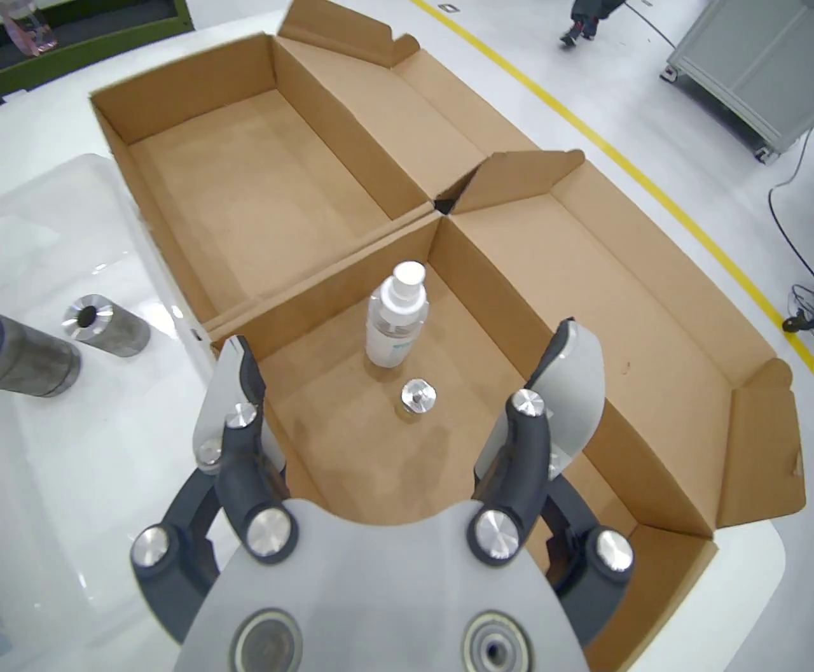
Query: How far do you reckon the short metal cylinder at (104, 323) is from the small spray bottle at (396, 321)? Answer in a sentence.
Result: They're about 22.2 cm apart.
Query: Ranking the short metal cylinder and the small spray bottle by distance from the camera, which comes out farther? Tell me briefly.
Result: Probably the short metal cylinder.
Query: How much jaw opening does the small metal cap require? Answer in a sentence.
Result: I'd put it at 3.0 cm.
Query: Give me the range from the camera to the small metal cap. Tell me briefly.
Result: Depth: 25.2 cm.
